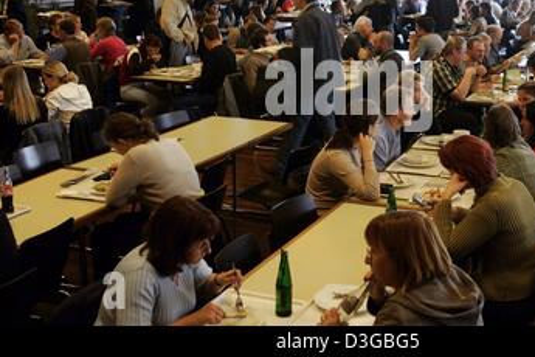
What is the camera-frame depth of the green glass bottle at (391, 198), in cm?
397.3
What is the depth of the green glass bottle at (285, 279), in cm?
289.3
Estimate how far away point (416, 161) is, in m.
4.99
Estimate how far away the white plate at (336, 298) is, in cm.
298.0
